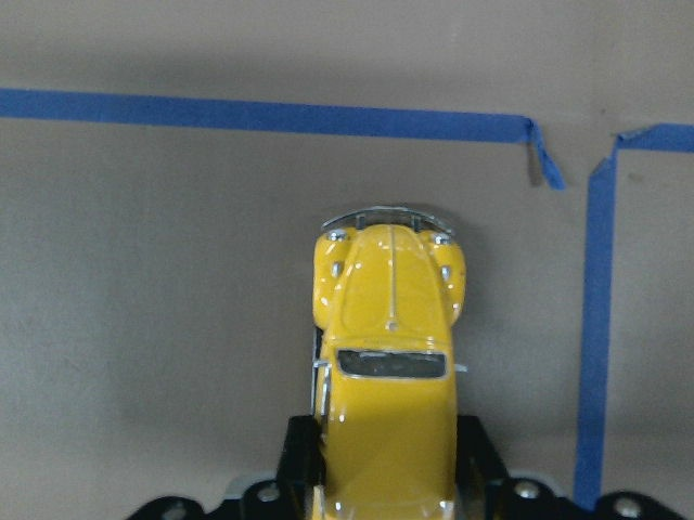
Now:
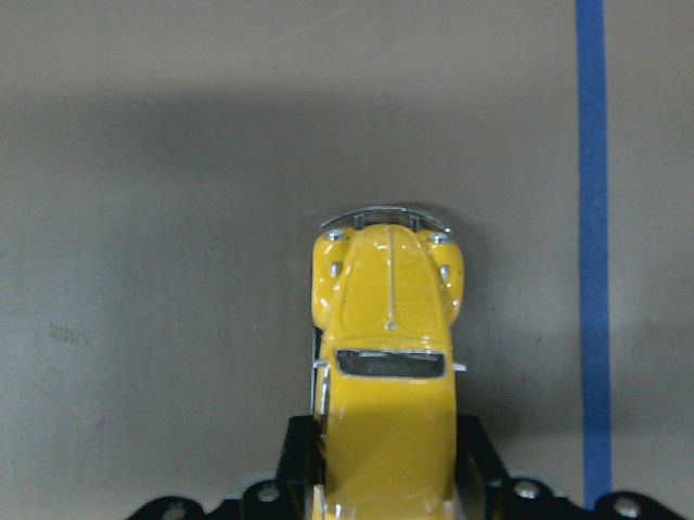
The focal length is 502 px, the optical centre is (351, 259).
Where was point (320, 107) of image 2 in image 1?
hidden
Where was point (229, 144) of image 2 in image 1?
[229, 368]
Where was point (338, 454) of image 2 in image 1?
moved
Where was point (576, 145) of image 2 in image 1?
[577, 389]
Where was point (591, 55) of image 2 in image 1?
[598, 300]
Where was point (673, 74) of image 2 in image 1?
[677, 322]
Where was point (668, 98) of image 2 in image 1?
[670, 346]
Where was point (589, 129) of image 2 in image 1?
[591, 373]
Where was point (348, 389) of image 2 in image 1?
moved
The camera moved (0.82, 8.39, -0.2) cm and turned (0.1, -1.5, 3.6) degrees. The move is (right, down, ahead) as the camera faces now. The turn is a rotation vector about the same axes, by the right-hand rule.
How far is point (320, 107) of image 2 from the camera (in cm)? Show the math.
Same point in image 1: hidden, so can't triangulate
Depth ≈ 18.2 cm
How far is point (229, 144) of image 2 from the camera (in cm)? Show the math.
Same point in image 1: (229, 368)
Lens distortion: small
Without the rotation = (229, 368) rotated by (-0.1, 1.5, -3.6) degrees = (250, 375)
Parallax in y = 375 - 144 = 231 px
Pixels from centre = 375 - 259 = 116 px
Depth = (focal length * move down - pixels from centre * move ahead) / parallax = (502 * 8.39 - 116 * (-0.2)) / 231 = (4211.78 - (-23.2)) / 231 = 4234.98 / 231 = 18.3 cm
